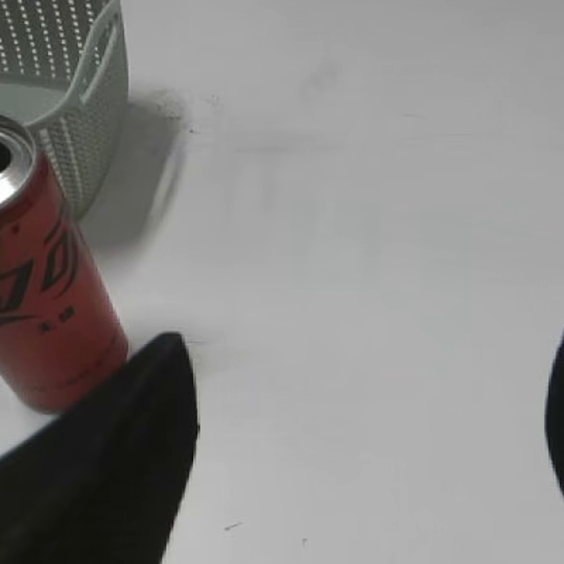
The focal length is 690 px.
Tell me the along-axis distance from the gripper's tips to the basket located at (28, 48). Answer in millimeters. Number only.
372

You're looking through the wrist camera. How would you move to aim straight at the basket located at (28, 48), in millimeters? Number only. Use signs: + is left and up.
+219, +0

How far forward is the red cola can located at (11, 268), measured from the fingertips along where the gripper points, in millimeters? Number only.
112

What side-to-side motion aligns the claw with the red cola can located at (11, 268), in millimeters? Number only. Count left as positive.
+120

